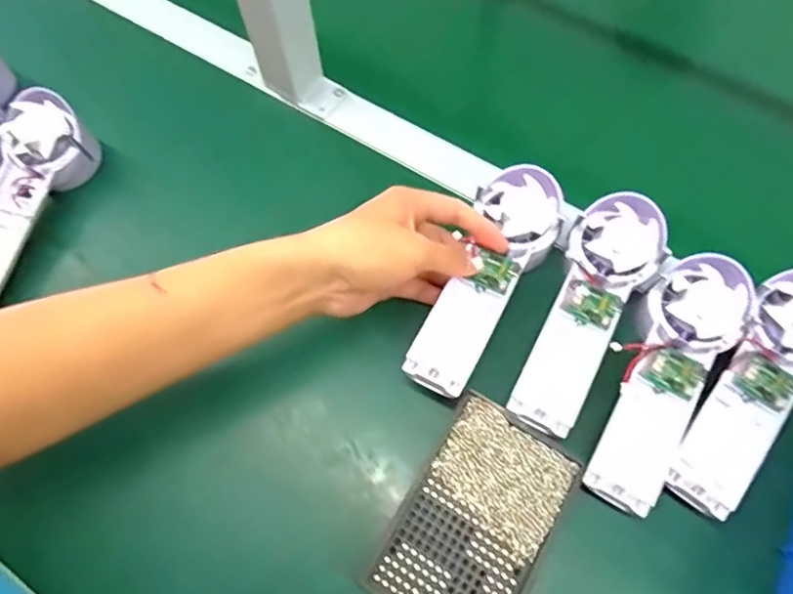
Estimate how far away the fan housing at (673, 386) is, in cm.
35.6
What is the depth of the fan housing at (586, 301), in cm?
37.5
